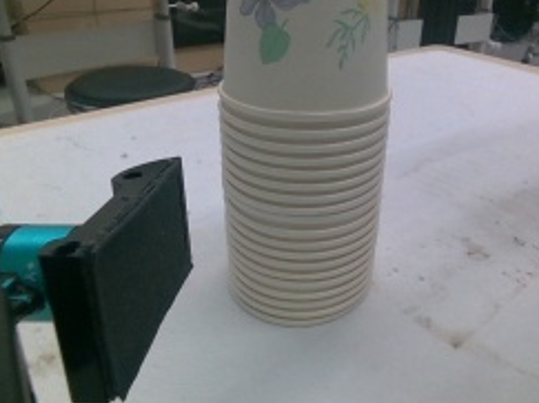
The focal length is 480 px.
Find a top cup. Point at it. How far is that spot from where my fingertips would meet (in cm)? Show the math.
Where the fingertips would meet: pixel (365, 212), depth: about 11.4 cm
Top cup: pixel (304, 9), depth: about 16.0 cm
Forward = object depth - fingertip depth = 16.0 - 11.4 = 4.6 cm
Right of the fingertips: about -1.6 cm
Down from the fingertips: about -6.5 cm
Distance = sqrt(forward^2 + right^2 + down^2) = sqrt(4.6^2 + (-1.6)^2 + (-6.5)^2) = 8.1 cm
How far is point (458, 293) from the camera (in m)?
0.243
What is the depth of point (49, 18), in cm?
181.6
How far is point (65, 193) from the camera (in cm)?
31.3
